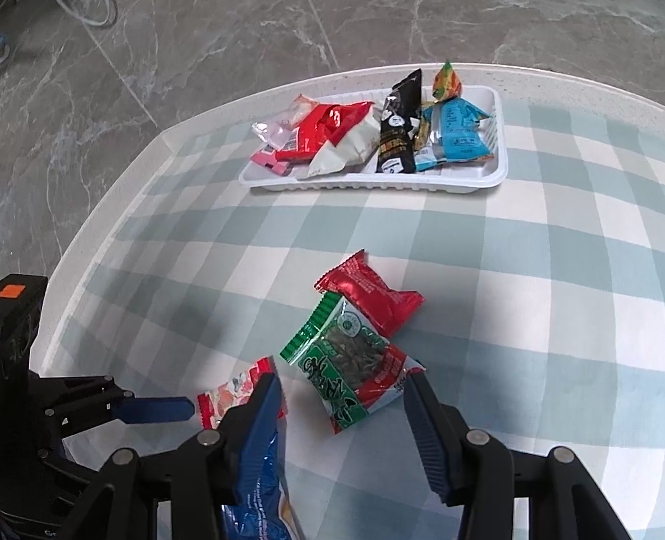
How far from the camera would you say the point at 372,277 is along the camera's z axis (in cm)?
21.6

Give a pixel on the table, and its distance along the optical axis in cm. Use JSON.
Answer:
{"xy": [540, 304], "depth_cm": 16.9}

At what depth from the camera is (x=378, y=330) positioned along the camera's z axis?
0.18 metres

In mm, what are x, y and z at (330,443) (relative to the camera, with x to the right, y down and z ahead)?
(-2, 107, 168)

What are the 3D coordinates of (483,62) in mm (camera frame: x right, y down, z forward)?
(184, -269, 285)

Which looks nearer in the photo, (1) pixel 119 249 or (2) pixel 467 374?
(2) pixel 467 374

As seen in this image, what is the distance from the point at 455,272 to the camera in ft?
0.68

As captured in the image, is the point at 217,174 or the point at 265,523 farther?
the point at 217,174

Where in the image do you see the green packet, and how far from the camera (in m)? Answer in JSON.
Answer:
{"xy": [350, 369], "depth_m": 0.176}

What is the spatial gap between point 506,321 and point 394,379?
83 millimetres

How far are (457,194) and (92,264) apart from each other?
61.5cm

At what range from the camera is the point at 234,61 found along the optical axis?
0.40 meters

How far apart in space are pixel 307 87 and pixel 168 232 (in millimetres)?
292

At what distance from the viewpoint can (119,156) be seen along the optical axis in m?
0.52

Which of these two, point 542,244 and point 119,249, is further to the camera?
point 119,249

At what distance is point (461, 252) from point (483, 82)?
0.26m

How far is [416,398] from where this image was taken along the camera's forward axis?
0.309 feet

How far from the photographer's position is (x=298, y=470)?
0.16 metres

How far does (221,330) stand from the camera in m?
0.25
